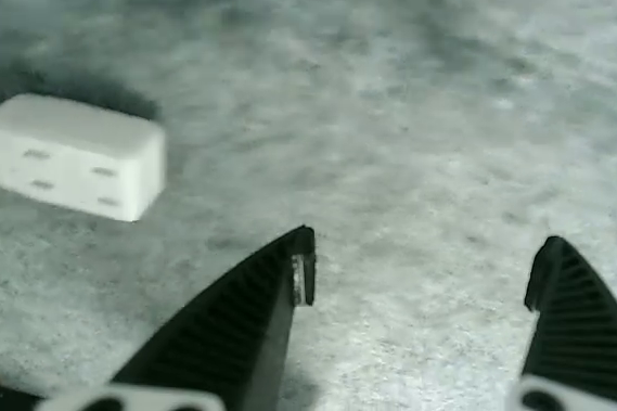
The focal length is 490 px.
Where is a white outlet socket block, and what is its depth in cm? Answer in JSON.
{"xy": [79, 157], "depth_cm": 14.4}
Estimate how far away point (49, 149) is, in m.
0.144
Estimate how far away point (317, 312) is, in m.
0.209
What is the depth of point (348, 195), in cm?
17.6
